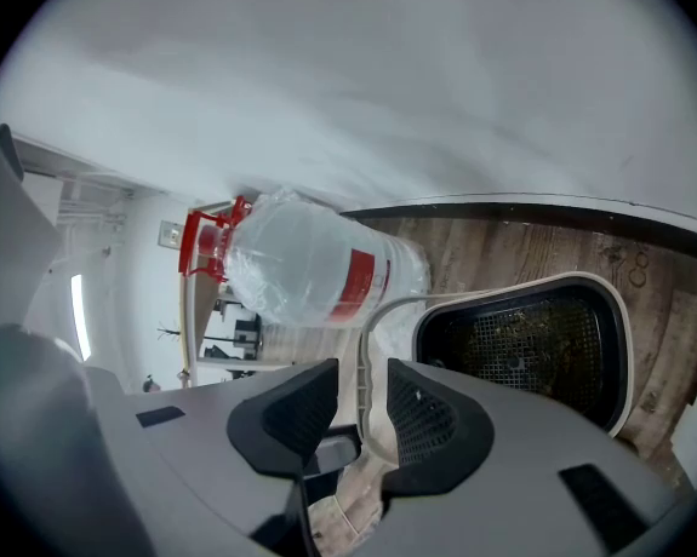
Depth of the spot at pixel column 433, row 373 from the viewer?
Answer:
approx. 7.8 centimeters
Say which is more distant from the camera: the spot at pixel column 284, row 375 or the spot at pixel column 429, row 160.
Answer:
the spot at pixel column 429, row 160
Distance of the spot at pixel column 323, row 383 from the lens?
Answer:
approx. 9.2 centimeters
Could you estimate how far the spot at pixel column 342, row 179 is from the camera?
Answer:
approx. 44.7 centimeters
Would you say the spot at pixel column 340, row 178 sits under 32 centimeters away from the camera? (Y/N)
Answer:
N
